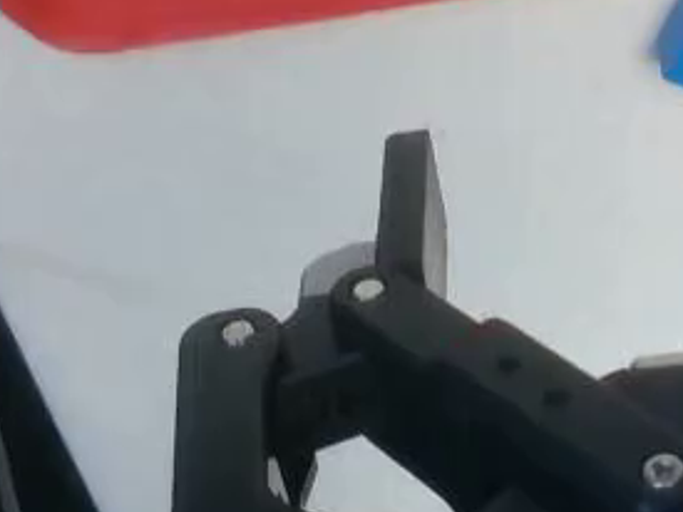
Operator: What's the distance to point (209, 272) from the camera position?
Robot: The depth is 0.747 m.
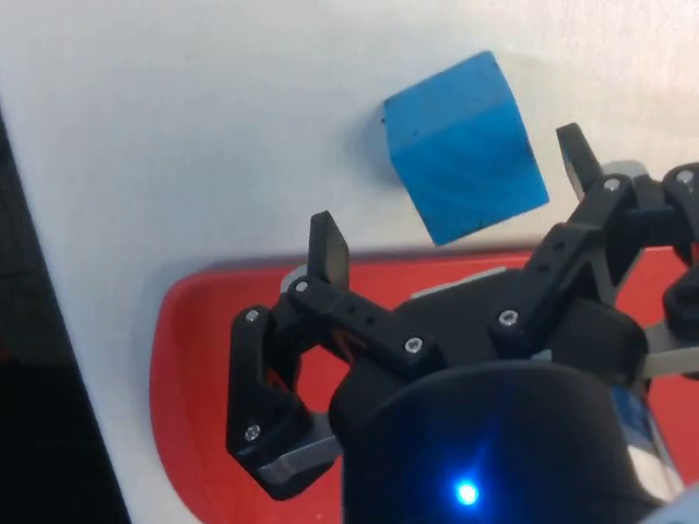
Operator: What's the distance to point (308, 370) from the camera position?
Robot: The depth is 0.385 m.
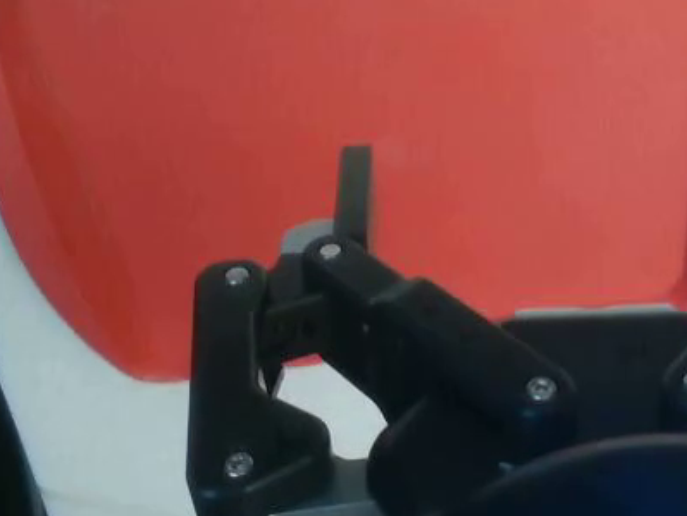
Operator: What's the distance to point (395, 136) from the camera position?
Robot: The depth is 0.545 m.
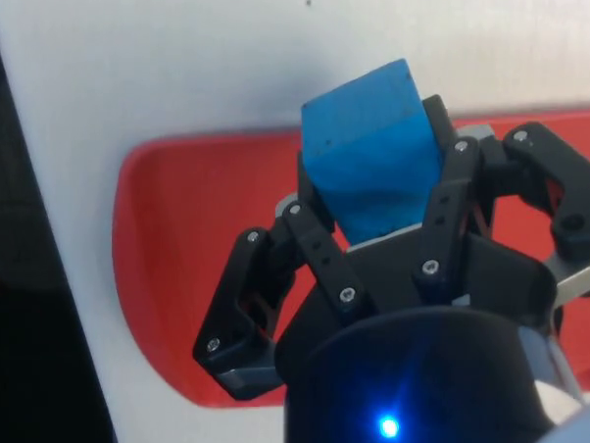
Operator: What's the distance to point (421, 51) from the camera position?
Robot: The depth is 0.327 m.
